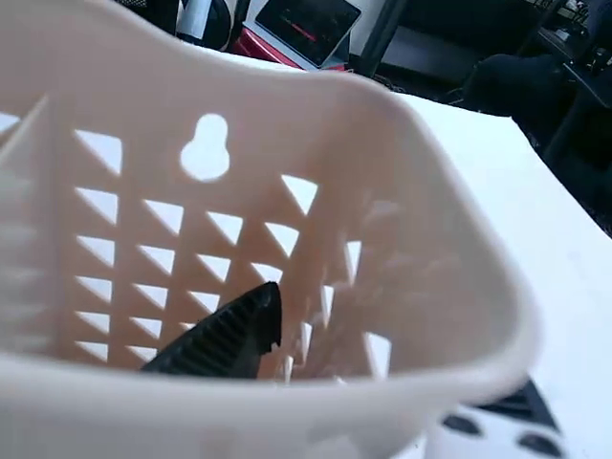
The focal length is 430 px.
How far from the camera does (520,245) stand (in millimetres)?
325

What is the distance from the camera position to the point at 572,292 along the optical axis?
0.31 meters

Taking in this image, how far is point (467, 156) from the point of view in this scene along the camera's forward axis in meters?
0.38

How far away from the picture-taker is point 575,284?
12.48 inches

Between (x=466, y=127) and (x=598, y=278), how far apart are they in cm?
17.0

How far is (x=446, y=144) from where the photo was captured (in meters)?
0.38

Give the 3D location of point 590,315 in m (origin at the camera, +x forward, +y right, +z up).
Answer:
(0.301, 0.200, -0.064)

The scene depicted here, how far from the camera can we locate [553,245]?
0.34 metres

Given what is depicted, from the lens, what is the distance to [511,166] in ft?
1.29

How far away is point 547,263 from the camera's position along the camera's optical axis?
1.058ft

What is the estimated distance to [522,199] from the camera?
14.36 inches

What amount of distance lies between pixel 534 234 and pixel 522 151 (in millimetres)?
113

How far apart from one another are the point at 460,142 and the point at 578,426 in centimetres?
23.8

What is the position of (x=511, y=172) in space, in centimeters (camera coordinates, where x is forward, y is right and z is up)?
(38.5, 18.6, 4.4)

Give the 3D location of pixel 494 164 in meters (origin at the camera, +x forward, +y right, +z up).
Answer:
(0.385, 0.171, 0.051)

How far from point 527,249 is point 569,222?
0.07m
